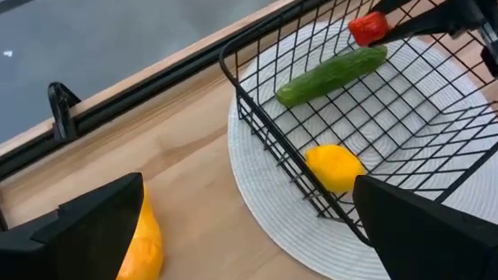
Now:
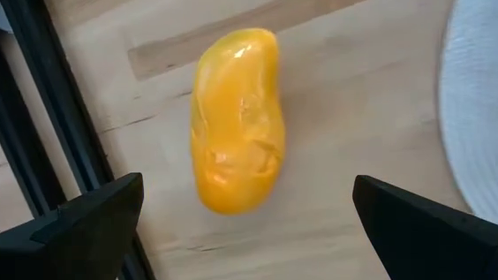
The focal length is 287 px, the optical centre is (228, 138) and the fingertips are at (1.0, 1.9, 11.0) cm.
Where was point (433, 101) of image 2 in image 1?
[238, 195]
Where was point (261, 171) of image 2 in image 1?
[149, 259]
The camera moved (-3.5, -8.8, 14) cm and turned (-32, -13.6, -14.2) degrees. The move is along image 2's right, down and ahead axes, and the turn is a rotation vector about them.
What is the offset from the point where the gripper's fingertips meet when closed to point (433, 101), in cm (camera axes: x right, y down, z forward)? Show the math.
Match in image 1: (238, 195)
Lens distortion: small
Corrected for the turn = (238, 195) rotated by (32, 13.6, 14.2) degrees = (317, 39)
Shift in x = 317 - 433 = -116 px
Pixels from centre = 317 - 228 = 89 px
Depth = (focal length · move right - pixels from centre · move ahead) / shift = (287 · (-3.5) - 89 · 14) / (-116) = (-1004.5 - 1246) / (-116) = -2250.5 / (-116) = 19.4 cm
Right of the camera ≈ 14.0 cm
Down from the camera ≈ -2.6 cm
Offset = (right, down, depth) - fingertips = (14.0, -2.6, 19.4) - (1.0, 1.9, 11.0) = (13.0, -4.5, 8.4) cm
Would the fingertips close on that exact spot? no
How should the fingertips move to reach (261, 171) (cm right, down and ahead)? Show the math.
Match in image 1: (149, 259)
Lens distortion: small
Corrected for the turn = (149, 259) rotated by (32, 13.6, 14.2) degrees = (217, 79)
Shift in y = 79 - 171 = -92 px
Pixels from centre = 79 - 138 = -59 px
Depth = (focal length · move down - pixels from centre · move ahead) / shift = (287 · (-8.8) - (-59) · 14) / (-92) = (-2525.6 - (-826)) / (-92) = -1699.6 / (-92) = 18.5 cm
Right of the camera = (x - centre x) · depth / focal length = (261 - 228) · 18.5 / 287 = 2.1 cm
Down from the camera = (y - centre y) · depth / focal length = (171 - 138) · 18.5 / 287 = 2.1 cm
Offset = (right, down, depth) - fingertips = (2.1, 2.1, 18.5) - (1.0, 1.9, 11.0) = (1.1, 0.2, 7.5) cm
Would the fingertips close on that exact spot? no
